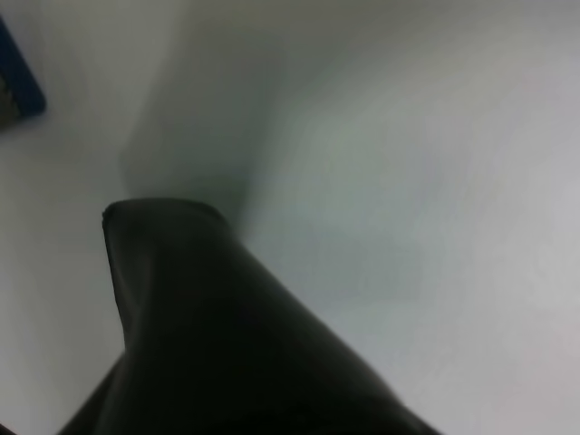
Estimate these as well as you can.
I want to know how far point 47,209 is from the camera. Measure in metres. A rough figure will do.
0.26 metres
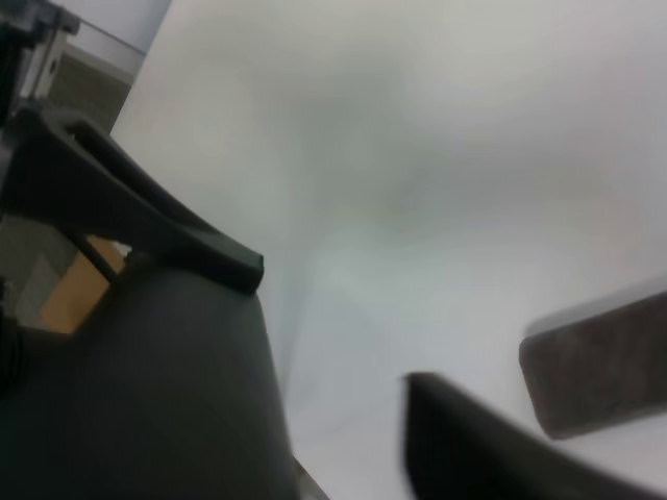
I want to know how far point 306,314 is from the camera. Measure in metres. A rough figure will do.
0.53 metres
